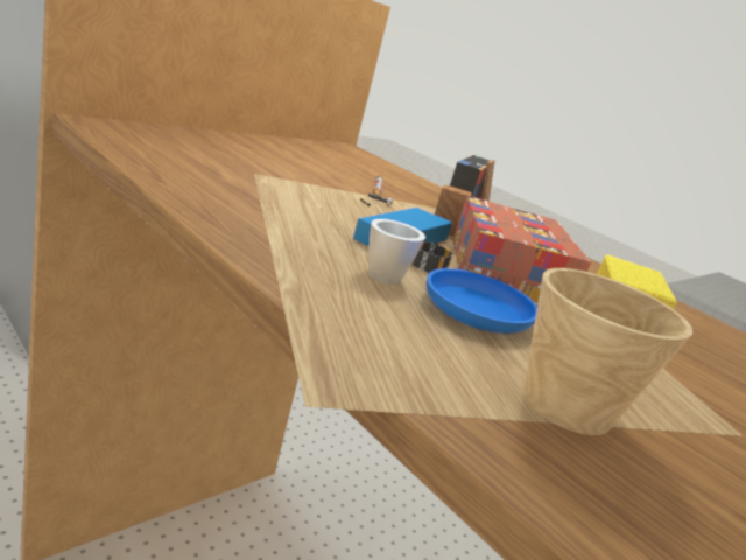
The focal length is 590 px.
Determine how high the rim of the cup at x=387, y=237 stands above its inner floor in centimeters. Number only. 4.4
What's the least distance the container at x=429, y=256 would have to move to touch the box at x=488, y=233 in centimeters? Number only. 1.3
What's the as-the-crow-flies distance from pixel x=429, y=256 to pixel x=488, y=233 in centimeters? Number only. 6.3
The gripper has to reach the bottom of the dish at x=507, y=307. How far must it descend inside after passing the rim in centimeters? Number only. 1.4
